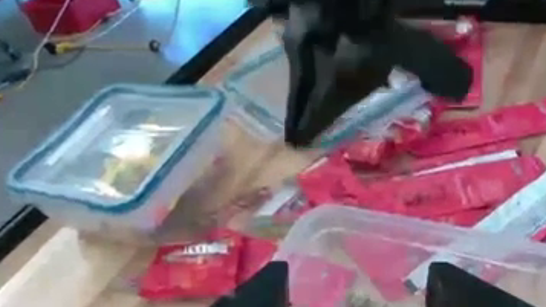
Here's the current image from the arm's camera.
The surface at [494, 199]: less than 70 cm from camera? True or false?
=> true
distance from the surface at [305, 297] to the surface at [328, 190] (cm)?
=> 11.3 cm
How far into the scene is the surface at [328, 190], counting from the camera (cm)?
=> 45.6 cm
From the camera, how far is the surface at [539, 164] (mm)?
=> 408 mm
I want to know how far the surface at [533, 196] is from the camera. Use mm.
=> 372 mm
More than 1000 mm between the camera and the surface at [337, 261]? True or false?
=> false
